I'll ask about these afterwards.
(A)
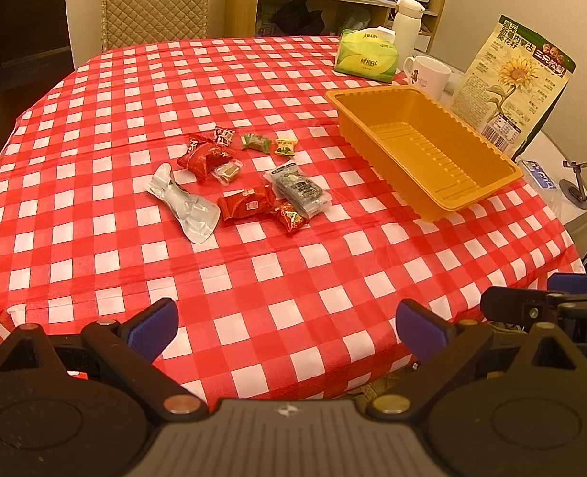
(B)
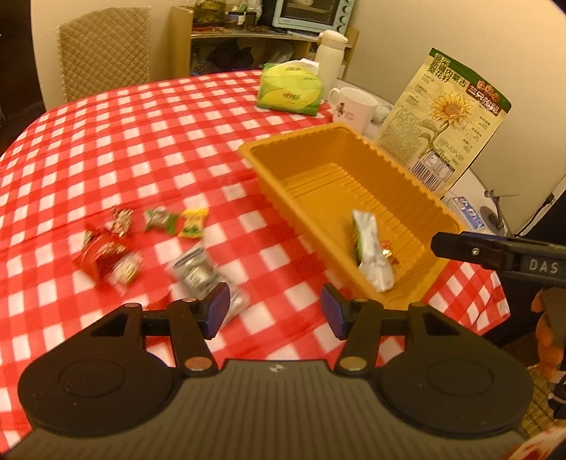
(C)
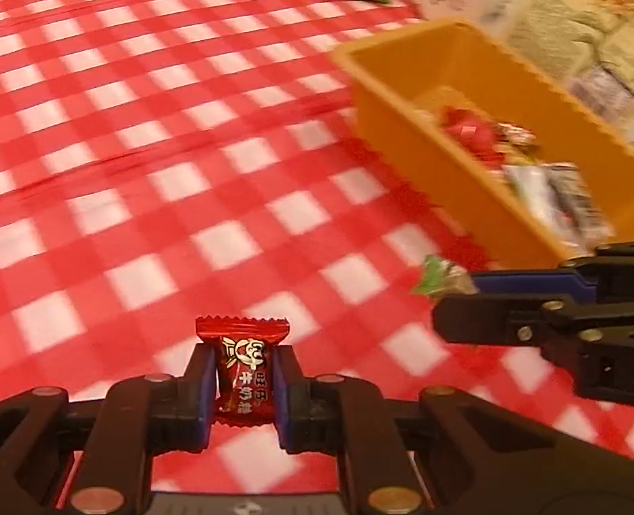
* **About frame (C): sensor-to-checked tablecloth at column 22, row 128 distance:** 0.301 m
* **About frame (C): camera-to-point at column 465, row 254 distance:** 0.346 m
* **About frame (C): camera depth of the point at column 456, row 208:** 0.349 m
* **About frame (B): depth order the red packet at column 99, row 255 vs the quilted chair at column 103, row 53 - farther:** the quilted chair
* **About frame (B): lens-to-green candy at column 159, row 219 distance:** 0.294 m
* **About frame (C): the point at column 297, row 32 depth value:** 0.467 m
